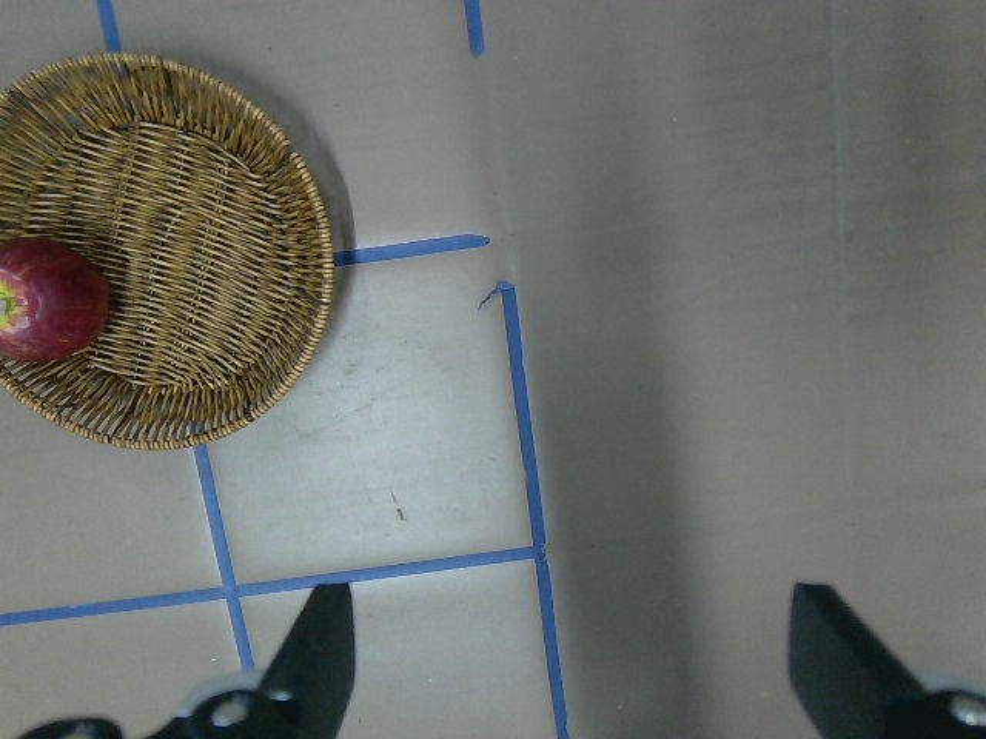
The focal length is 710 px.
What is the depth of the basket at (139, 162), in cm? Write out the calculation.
Actual span ≈ 24.7 cm
Edges: (166, 60), (166, 448)
Span in pixels = 448 − 60 = 388 px
Distance from the camera = focal length × actual span / span in pixels = 710 × 24.7 / 388 = 45.2 cm
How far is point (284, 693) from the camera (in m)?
0.112
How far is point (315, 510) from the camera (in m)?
0.531
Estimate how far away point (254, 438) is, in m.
0.520
